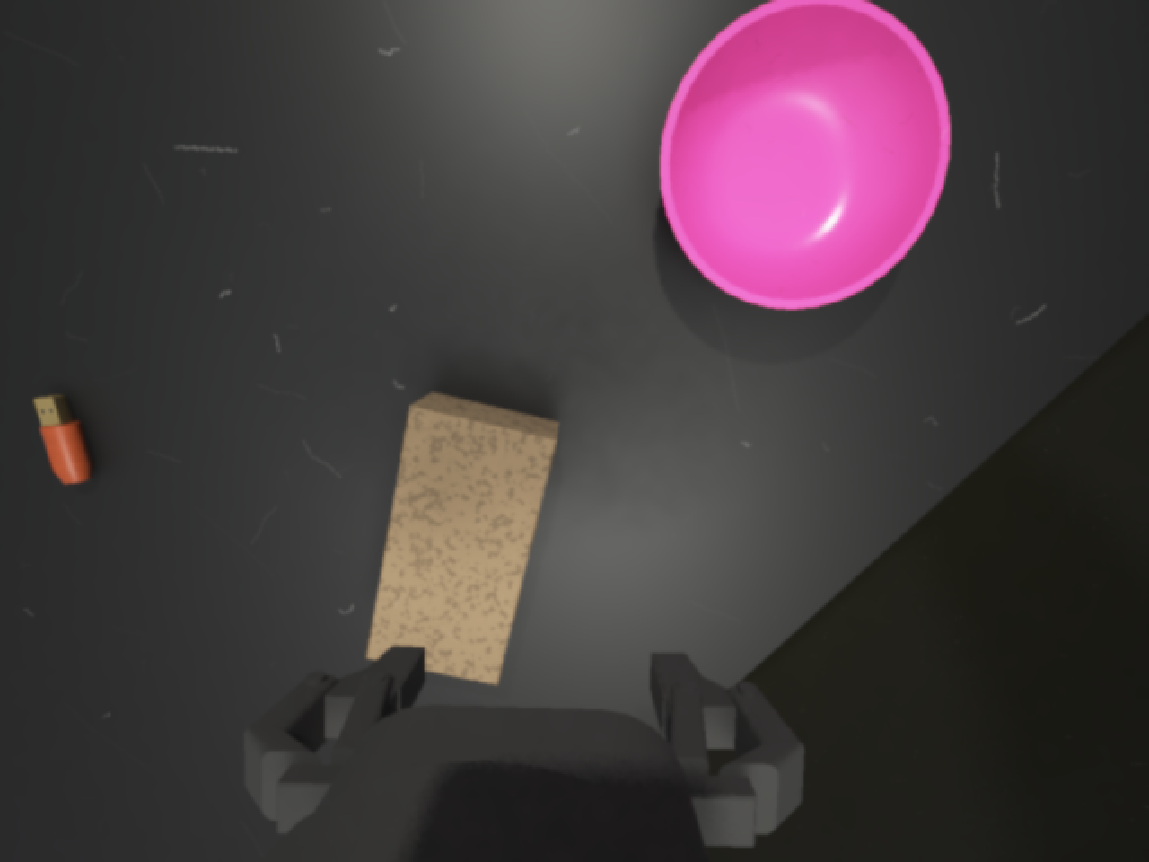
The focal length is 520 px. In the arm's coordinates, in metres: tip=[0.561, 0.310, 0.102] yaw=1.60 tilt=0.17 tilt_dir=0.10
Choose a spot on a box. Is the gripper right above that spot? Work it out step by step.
Box: pixel (460, 534)
Going straight down, the gripper lands at: (551, 536)
Error right in the picture ≈ -0.035 m
Error up in the picture ≈ 0.016 m
Picture right, in the arm's axes = (cos(yaw), sin(yaw)) = (cos(1.60), sin(1.60)) = (-0.029, 1.000)
Picture up, in the arm's axes = (-sin(yaw), cos(yaw)) = (-1.000, -0.029)
Move = error right * picture right + error up * picture up = -0.035 * (-0.029, 1.000) + 0.016 * (-1.000, -0.029) = (-0.015, -0.035) m
New position = tip + move = (0.561, 0.310) + (-0.015, -0.035) = (0.546, 0.275) m
Distance to move = sqrt((-0.015)^2 + (-0.035)^2) = 0.038 m
Lined up (within 0.02 m)? 0.038 >= 0.02, so no
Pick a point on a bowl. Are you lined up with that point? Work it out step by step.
Bowl: pixel (805, 151)
Going straight down, the gripper lands at: (551, 536)
Error right in the picture ≈ 0.096 m
Error up in the picture ≈ 0.164 m
Picture right, in the arm's axes = (cos(yaw), sin(yaw)) = (cos(1.60), sin(1.60)) = (-0.029, 1.000)
Picture up, in the arm's axes = (-sin(yaw), cos(yaw)) = (-1.000, -0.029)
Move = error right * picture right + error up * picture up = 0.096 * (-0.029, 1.000) + 0.164 * (-1.000, -0.029) = (-0.167, 0.091) m
New position = tip + move = (0.561, 0.310) + (-0.167, 0.091) = (0.394, 0.401) m
Distance to move = sqrt((-0.167)^2 + 0.091^2) = 0.190 m
Lined up (within 0.02 m)? 0.190 >= 0.02, so no
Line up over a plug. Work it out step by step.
Plug: pixel (63, 440)
Going straight down, the gripper lands at: (551, 536)
Error right in the picture ≈ -0.206 m
Error up in the picture ≈ 0.043 m
Picture right, in the arm's axes = (cos(yaw), sin(yaw)) = (cos(1.60), sin(1.60)) = (-0.029, 1.000)
Picture up, in the arm's axes = (-sin(yaw), cos(yaw)) = (-1.000, -0.029)
Move = error right * picture right + error up * picture up = -0.206 * (-0.029, 1.000) + 0.043 * (-1.000, -0.029) = (-0.037, -0.207) m
New position = tip + move = (0.561, 0.310) + (-0.037, -0.207) = (0.524, 0.103) m
Distance to move = sqrt((-0.037)^2 + (-0.207)^2) = 0.210 m
Lined up before the move (within 0.02 m)? 0.210 >= 0.02, so no
